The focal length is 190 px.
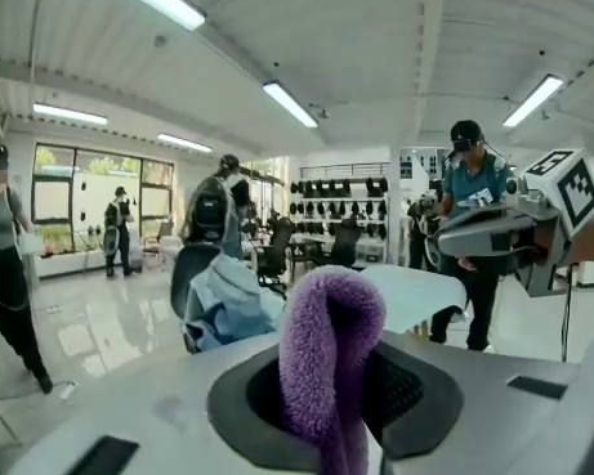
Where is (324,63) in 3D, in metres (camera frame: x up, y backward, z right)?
(2.014, -1.772, 0.249)

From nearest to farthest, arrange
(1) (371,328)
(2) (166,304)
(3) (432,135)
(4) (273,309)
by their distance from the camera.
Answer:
(1) (371,328) → (4) (273,309) → (2) (166,304) → (3) (432,135)

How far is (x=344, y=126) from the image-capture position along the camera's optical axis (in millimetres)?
3360

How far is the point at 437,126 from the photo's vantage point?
2732mm

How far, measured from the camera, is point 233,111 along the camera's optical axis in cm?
295.6

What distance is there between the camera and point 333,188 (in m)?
3.64

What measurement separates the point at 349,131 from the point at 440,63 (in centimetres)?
224.0

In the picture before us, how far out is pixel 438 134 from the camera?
2954 millimetres

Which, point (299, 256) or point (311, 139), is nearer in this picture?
point (299, 256)

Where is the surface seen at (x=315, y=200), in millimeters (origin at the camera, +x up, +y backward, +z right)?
(742, -3789, 349)

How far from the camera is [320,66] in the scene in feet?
6.00

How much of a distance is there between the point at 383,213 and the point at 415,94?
200.4 centimetres

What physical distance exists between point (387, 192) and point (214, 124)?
11.726 feet

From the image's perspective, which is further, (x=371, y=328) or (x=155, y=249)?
(x=155, y=249)

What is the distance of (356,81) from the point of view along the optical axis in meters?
2.02

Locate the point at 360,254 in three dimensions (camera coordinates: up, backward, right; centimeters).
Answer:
(-34.5, -375.6, 126.0)

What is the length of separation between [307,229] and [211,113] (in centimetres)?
281.9

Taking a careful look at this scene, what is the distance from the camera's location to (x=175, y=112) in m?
2.82

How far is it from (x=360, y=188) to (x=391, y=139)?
4.175 feet

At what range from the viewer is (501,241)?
12.3 centimetres

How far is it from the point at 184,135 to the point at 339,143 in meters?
3.25

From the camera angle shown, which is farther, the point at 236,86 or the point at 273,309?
the point at 236,86

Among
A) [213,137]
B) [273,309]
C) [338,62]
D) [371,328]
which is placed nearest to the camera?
[371,328]
